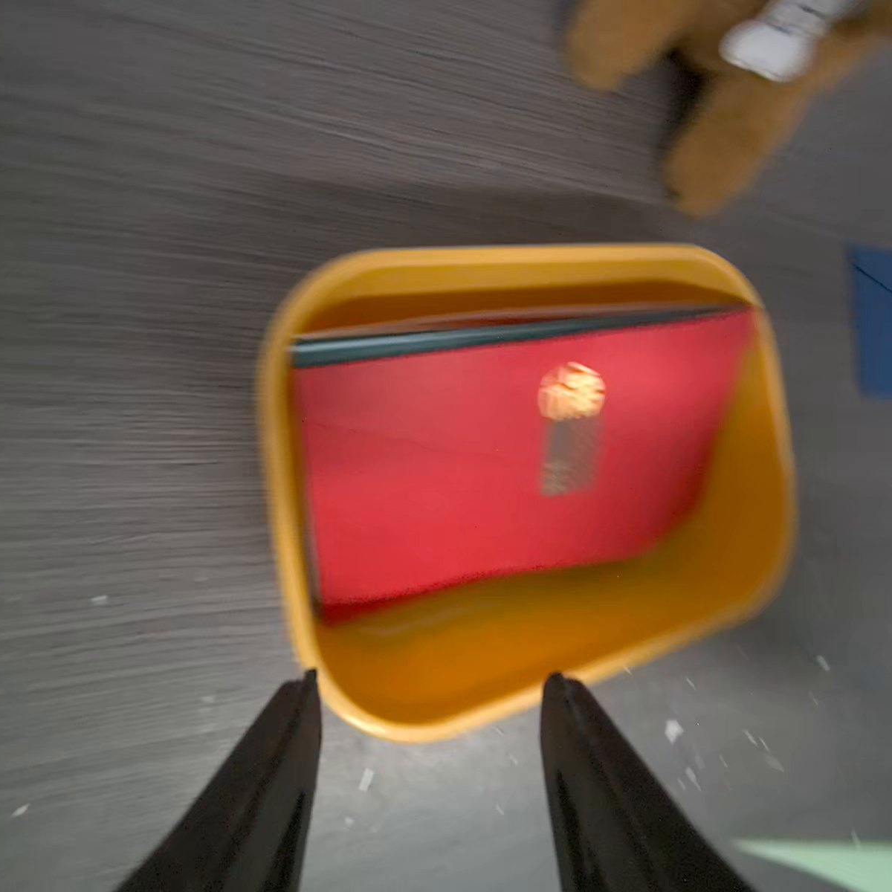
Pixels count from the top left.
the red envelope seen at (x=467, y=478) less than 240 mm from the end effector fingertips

Yes.

